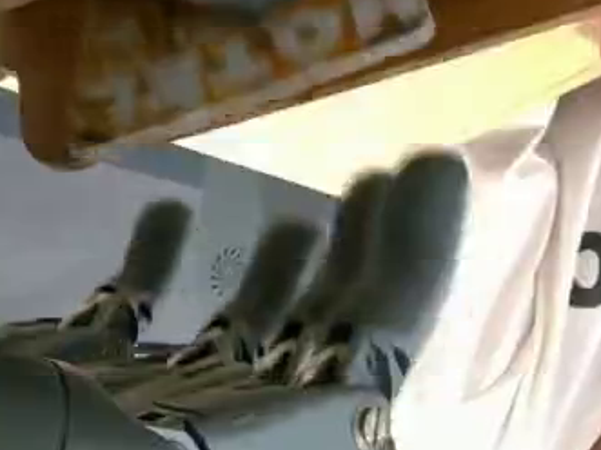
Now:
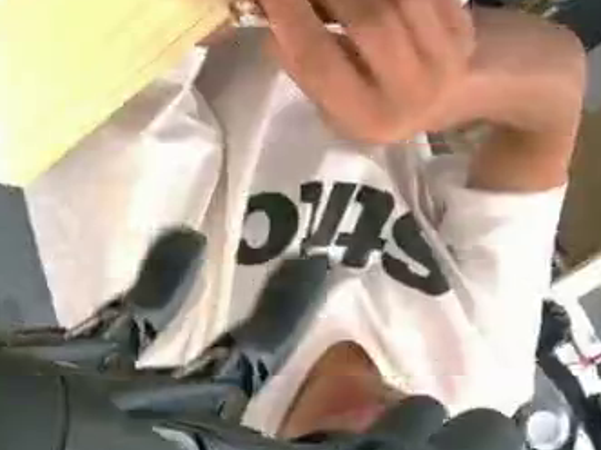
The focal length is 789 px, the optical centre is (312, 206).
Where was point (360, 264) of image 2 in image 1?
out of view
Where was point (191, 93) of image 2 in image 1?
[545, 134]
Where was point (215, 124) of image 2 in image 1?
[554, 163]
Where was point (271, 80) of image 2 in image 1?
out of view
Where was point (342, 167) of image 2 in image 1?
out of view
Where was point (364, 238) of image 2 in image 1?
out of view
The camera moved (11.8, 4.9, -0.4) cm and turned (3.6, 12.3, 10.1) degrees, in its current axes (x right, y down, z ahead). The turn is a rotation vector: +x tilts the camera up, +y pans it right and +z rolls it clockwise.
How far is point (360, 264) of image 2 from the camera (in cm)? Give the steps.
In image 1: out of view, so can't triangulate
Estimated depth ≈ 69.9 cm
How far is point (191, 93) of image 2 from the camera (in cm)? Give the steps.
In image 1: (545, 134)
Lens distortion: small
With the camera's turn undone = (545, 134) rotated by (-3.6, -12.3, -10.1) degrees = (358, 162)
Parallax in x = 358 − 191 = 167 px
Pixels from centre = 358 − 312 = 46 px
Depth = (focal length × move right − pixels from centre × move ahead) ÷ parallax = (789 × 11.8 − 46 × (-0.4)) ÷ 167 = (9310.2 − (-18.4)) ÷ 167 = 9328.6 ÷ 167 = 55.9 cm
